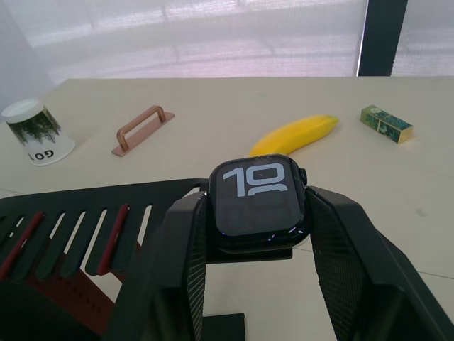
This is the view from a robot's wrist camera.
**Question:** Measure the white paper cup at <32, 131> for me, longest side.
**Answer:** 11.1 cm.

